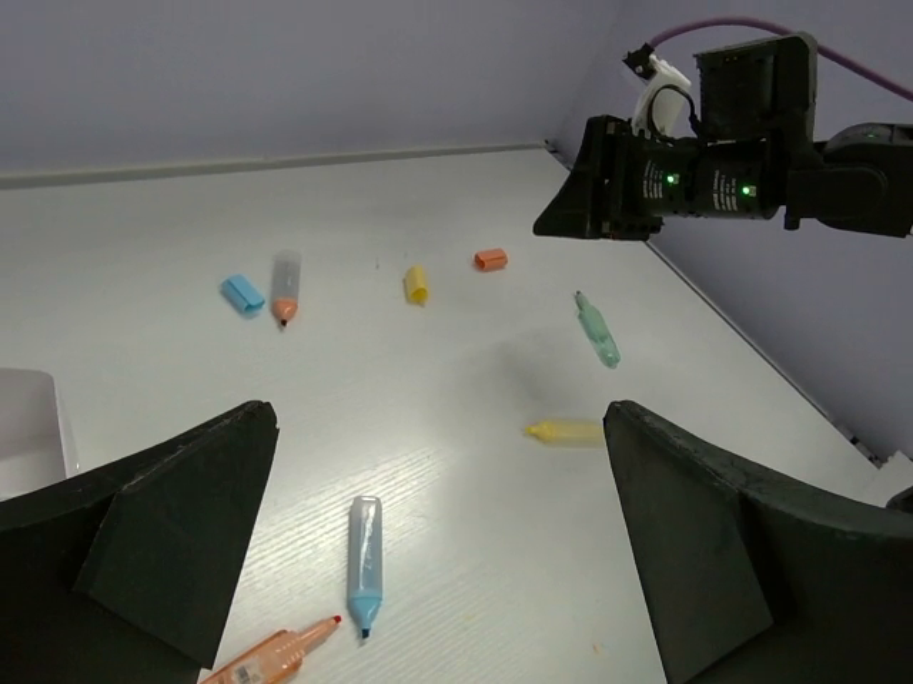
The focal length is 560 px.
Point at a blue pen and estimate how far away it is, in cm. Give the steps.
Position in the image: (365, 549)
Endpoints: (365, 496), (365, 637)
Apparent span = 637 - 496 = 141 px
Actual span ~ 10.1 cm
Depth = focal length * actual span / apparent span = 560 * 10.1 / 141 = 40.1 cm
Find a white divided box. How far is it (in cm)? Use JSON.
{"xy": [39, 459], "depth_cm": 38.7}
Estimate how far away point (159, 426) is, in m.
0.430
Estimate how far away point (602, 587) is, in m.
0.470
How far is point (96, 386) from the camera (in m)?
0.433
